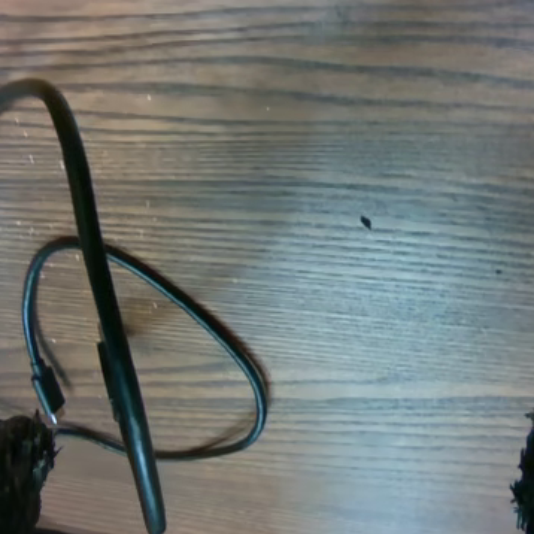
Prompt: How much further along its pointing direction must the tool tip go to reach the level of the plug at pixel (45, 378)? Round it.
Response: 0.13 meters

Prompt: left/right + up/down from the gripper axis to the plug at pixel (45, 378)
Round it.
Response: 0.13 meters to the left / 0.08 meters down

